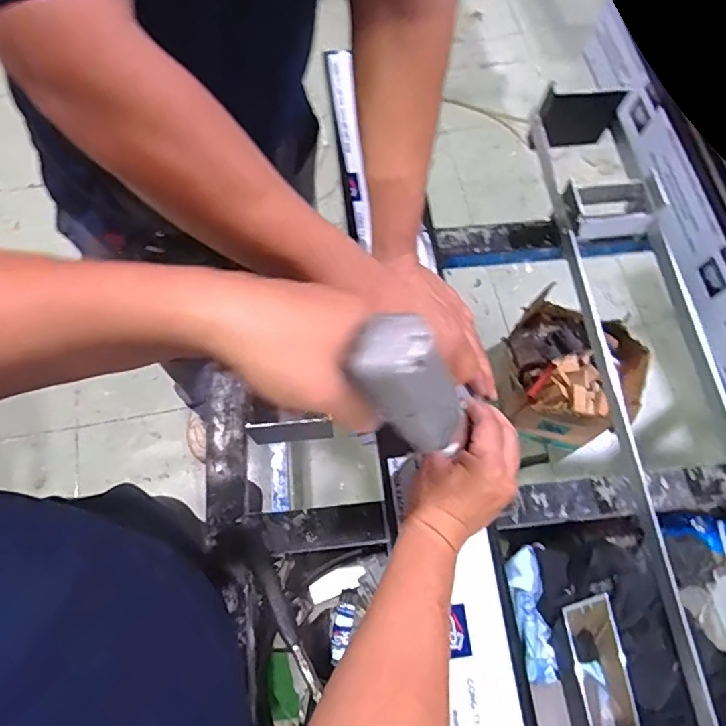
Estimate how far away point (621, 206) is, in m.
0.641
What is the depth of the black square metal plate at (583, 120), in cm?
71.0
